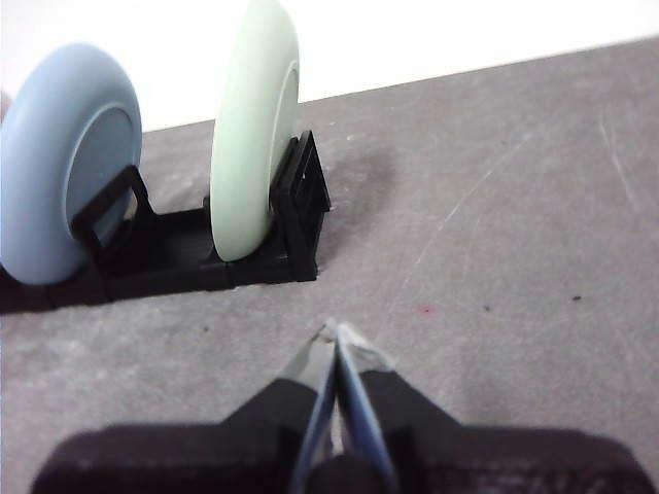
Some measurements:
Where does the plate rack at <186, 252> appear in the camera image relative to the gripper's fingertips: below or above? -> Above.
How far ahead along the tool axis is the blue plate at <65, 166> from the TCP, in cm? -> Around 20.6 cm.
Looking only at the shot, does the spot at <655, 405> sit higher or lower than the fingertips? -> Lower.
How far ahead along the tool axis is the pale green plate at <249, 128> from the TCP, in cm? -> Around 16.8 cm.
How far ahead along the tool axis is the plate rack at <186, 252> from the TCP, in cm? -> Around 28.1 cm.
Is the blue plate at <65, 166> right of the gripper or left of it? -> Left.
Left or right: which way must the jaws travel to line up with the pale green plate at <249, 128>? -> Left.
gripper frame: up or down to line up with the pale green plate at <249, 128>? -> Up.
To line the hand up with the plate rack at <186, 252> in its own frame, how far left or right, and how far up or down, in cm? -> 13.8 cm left; 8.8 cm down.
